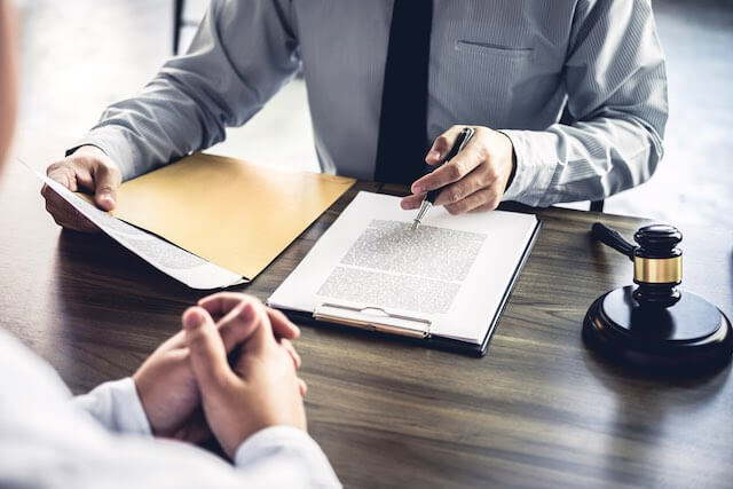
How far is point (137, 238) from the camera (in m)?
1.083
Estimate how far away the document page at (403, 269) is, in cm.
106.9
